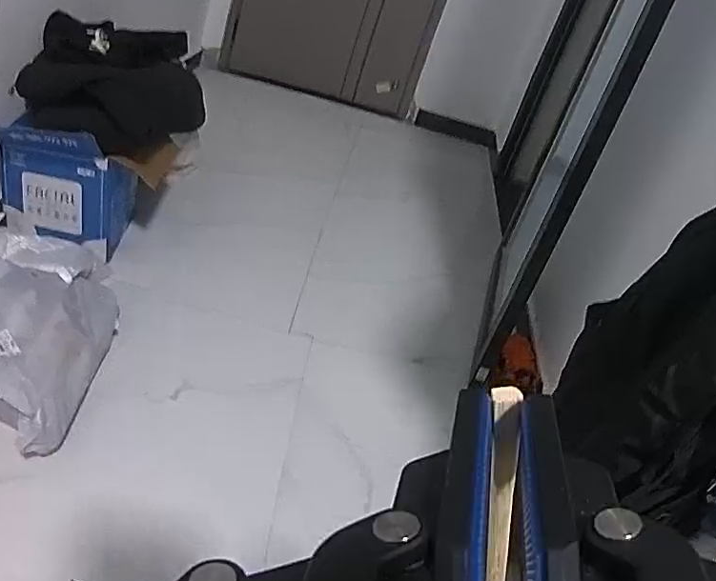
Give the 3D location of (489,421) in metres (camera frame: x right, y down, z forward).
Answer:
(0.026, 0.027, 0.116)

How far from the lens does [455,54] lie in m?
2.25

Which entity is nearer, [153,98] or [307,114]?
[153,98]

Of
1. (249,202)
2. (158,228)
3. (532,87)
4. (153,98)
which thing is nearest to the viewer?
(153,98)

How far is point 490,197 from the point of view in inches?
79.68

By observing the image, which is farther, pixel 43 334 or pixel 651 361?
pixel 43 334

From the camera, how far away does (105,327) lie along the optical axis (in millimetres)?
1042

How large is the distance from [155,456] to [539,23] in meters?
2.06

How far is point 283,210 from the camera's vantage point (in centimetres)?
163.4

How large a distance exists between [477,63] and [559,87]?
50.8cm

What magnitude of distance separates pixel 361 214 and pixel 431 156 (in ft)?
2.00

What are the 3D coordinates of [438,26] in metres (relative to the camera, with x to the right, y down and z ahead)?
(0.285, -1.062, 2.189)

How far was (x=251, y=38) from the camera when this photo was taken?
2323 millimetres

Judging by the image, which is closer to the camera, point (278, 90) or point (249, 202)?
point (249, 202)

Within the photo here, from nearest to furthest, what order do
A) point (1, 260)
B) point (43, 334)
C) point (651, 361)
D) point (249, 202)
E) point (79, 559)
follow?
point (651, 361) < point (79, 559) < point (43, 334) < point (1, 260) < point (249, 202)

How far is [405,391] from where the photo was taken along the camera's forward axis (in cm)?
118.8

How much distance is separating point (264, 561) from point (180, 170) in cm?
118.1

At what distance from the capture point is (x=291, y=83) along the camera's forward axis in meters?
2.42

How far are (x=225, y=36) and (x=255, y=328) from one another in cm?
161.7

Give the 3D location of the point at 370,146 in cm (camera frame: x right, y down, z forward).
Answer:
(3.6, -52.8, 212.9)

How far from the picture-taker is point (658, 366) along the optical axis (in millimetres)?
492

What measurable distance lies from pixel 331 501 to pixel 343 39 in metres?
1.92

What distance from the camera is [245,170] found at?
1761mm
